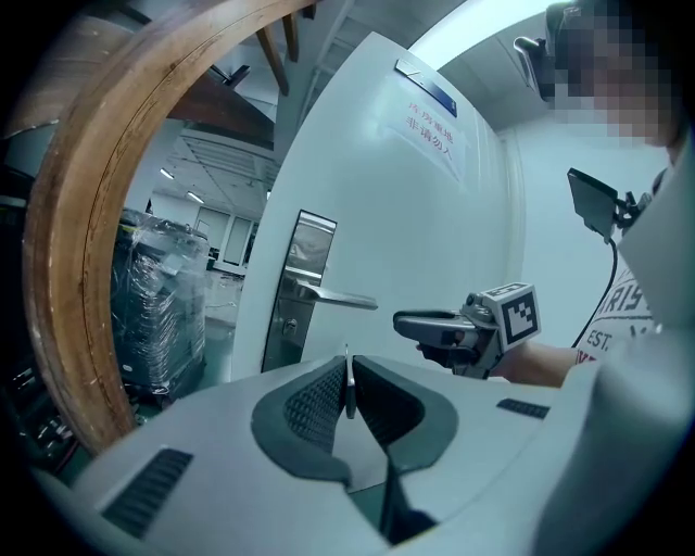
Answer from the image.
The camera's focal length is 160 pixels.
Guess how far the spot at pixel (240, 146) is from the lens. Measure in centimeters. Roughly 163.8 centimeters from the viewpoint.
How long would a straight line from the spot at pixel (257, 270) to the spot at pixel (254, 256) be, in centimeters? The distance is about 2.4 centimeters.
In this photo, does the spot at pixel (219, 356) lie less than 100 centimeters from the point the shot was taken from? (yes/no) no
